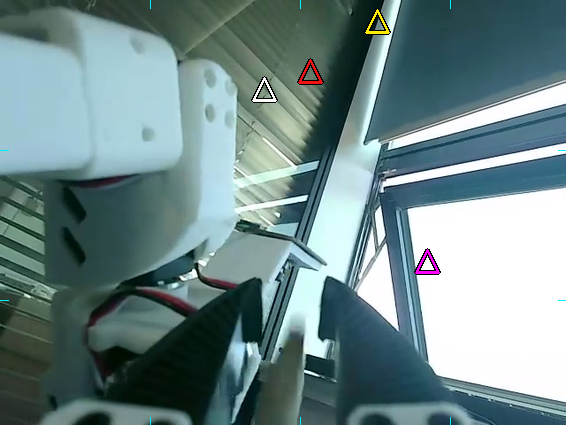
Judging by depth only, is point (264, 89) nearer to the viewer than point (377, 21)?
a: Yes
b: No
a

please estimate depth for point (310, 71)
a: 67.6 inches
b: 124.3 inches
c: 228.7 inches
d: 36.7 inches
d

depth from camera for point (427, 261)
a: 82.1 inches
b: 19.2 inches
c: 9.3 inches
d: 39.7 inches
d

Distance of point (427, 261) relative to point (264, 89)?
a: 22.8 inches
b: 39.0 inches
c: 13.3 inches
a

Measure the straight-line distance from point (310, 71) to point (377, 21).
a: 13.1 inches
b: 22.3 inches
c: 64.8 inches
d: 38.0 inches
a

